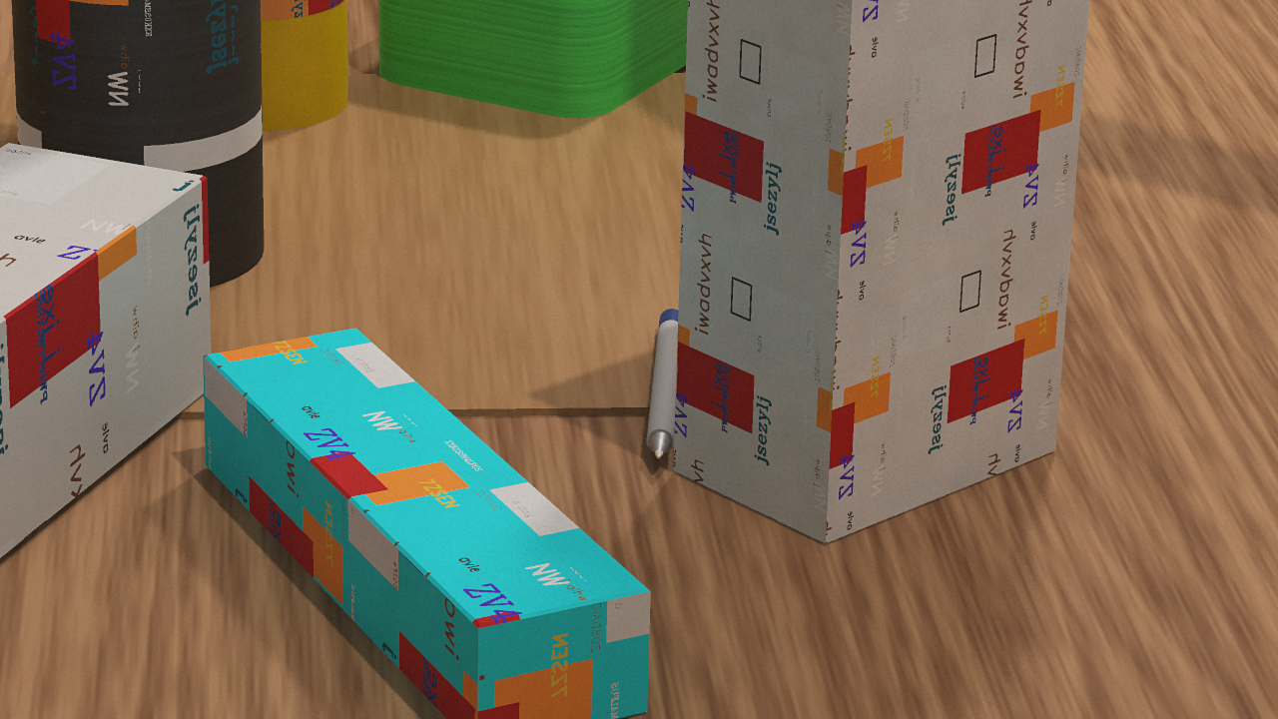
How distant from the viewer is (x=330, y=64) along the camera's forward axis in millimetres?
1317

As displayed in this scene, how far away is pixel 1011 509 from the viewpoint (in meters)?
1.06

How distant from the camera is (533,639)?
919 mm

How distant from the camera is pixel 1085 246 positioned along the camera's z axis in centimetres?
123.8

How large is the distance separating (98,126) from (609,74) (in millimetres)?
237

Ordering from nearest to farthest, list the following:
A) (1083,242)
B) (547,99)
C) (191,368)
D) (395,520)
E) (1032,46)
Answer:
(395,520) < (1032,46) < (191,368) < (1083,242) < (547,99)

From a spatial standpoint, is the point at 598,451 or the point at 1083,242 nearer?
the point at 598,451

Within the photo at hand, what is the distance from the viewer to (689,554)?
1025 mm

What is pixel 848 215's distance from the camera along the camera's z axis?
0.99m

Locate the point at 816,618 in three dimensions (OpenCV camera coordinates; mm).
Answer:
(46, 68, 993)

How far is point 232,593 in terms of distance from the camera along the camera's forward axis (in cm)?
99.8

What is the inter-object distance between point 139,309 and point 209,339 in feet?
0.16

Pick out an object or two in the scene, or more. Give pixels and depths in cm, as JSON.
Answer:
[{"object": "box", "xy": [425, 533], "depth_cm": 95.4}]

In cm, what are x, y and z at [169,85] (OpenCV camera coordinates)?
(-14.2, -8.3, 114.9)

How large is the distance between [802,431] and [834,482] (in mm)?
16

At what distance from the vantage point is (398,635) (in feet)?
3.14

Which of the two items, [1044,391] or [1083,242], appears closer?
[1044,391]

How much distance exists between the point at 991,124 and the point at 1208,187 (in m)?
0.28
